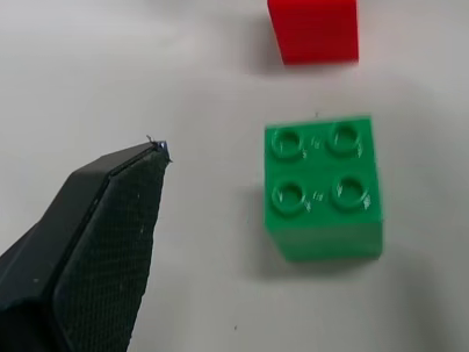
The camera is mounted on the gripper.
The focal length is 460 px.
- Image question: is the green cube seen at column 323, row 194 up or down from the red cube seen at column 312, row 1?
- Down.
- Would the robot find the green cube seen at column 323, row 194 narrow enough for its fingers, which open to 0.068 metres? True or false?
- True.
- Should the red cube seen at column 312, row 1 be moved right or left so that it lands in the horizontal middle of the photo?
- Left.
